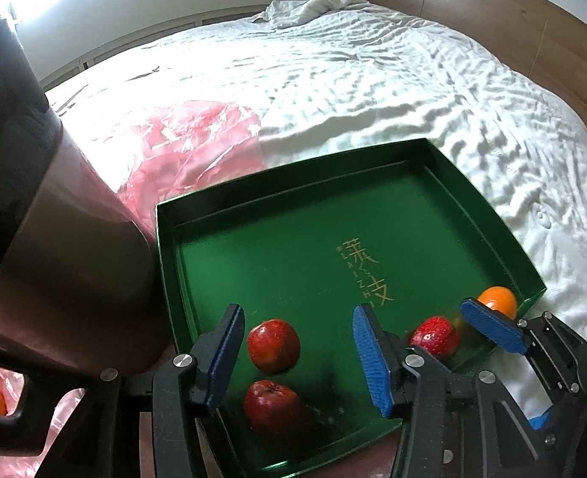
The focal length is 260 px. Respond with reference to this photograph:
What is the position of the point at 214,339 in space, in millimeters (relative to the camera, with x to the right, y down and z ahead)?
(-30, 38, 91)

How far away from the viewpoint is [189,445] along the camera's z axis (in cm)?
4.4

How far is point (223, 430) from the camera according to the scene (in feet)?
0.432

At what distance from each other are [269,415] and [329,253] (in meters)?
0.132

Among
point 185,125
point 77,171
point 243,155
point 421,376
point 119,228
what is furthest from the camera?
point 185,125

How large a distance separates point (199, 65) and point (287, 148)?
0.426 m

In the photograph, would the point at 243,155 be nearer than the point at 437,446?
No

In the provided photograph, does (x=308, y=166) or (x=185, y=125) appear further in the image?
(x=185, y=125)

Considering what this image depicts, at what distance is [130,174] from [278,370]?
0.232 meters

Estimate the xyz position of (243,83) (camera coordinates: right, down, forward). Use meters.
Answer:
(-0.091, -0.279, 0.403)

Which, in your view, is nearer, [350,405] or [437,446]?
[437,446]

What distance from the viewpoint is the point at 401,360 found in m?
0.076

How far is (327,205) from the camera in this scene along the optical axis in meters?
0.241

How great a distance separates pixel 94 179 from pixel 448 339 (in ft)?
0.778

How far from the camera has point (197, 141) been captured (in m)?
0.271

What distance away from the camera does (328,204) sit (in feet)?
0.791

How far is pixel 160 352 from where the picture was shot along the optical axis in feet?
0.546

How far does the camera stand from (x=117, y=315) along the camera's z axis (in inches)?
4.79

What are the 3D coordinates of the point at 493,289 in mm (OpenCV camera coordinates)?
(159, 40, 159)

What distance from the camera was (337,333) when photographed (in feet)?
0.572

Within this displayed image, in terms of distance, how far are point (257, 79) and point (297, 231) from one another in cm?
35.0

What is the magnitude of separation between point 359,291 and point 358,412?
0.091 metres

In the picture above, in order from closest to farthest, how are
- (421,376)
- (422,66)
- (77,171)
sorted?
1. (421,376)
2. (77,171)
3. (422,66)
